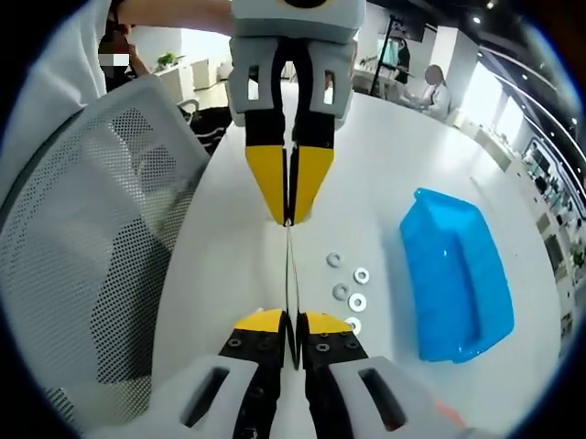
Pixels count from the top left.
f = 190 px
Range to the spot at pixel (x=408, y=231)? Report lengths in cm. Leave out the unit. 18.0
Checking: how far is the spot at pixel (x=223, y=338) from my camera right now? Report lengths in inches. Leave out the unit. 4.7
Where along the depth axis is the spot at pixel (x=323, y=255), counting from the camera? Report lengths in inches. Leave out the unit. 6.7
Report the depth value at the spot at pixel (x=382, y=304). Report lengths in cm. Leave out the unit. 14.6
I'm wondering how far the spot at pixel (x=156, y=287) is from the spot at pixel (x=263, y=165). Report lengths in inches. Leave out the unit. 6.1
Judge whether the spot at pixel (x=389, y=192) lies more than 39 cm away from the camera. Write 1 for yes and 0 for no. 0
